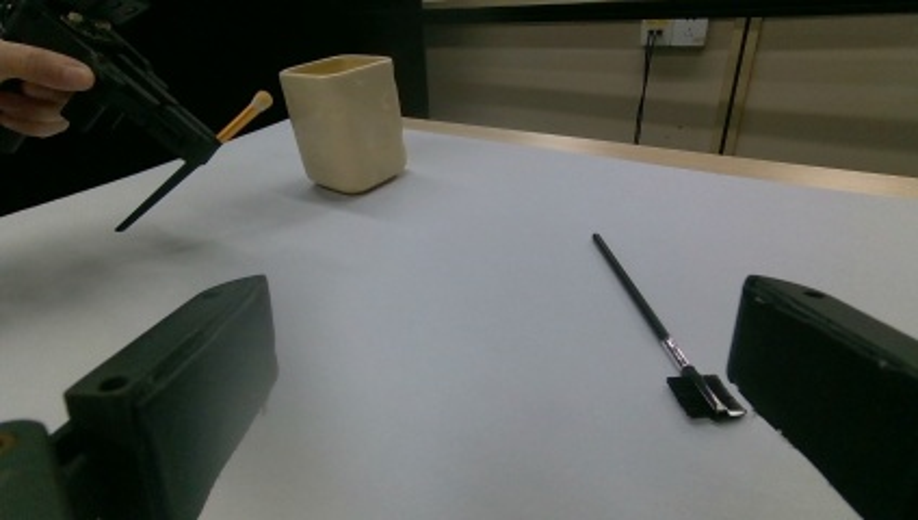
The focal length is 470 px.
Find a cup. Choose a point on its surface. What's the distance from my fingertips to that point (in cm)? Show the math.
Where the fingertips would meet: at (495, 286), depth ≈ 11.2 cm
Cup: at (345, 122), depth ≈ 40.2 cm
Forward = object depth - fingertip depth = 40.2 - 11.2 = 29.0 cm
Right of the fingertips ≈ -10.5 cm
Down from the fingertips ≈ -12.3 cm
Total distance = sqrt(forward^2 + right^2 + down^2) = sqrt(29.0^2 + (-10.5)^2 + (-12.3)^2) = 33.2 cm
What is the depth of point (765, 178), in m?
0.430
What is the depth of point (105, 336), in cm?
29.4
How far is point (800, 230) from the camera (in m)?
0.319
